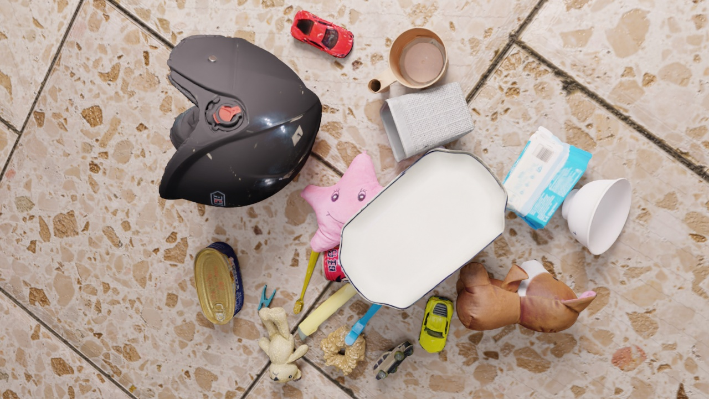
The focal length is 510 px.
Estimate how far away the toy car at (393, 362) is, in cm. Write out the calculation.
Opposite edges: (375, 377), (410, 342)
Real span across the view ≈ 8.8 cm
Apparent span = √((410 − 375)² + (377 − 342)²) = 49 px
Depth = focal length × real span / apparent span = 510 × 8.8 / 49 = 91.6 cm
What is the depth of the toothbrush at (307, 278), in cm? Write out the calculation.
Opposite edges: (315, 251), (296, 314)
Real span across the view ≈ 11.8 cm
Apparent span = √((315 − 296)² + (314 − 251)²) = 66 px
Depth = focal length × real span / apparent span = 510 × 11.8 / 66 = 91.2 cm
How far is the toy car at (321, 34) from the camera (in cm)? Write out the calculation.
Opposite edges: (292, 21), (352, 48)
Real span across the view ≈ 10.5 cm
Apparent span = √((352 − 292)² + (48 − 21)²) = 66 px
Depth = focal length × real span / apparent span = 510 × 10.5 / 66 = 81.1 cm
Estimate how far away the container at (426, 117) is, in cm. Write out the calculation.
Opposite edges: (385, 132), (467, 104)
Real span across the view ≈ 13.1 cm
Apparent span = √((467 − 385)² + (132 − 104)²) = 87 px
Depth = focal length × real span / apparent span = 510 × 13.1 / 87 = 76.8 cm
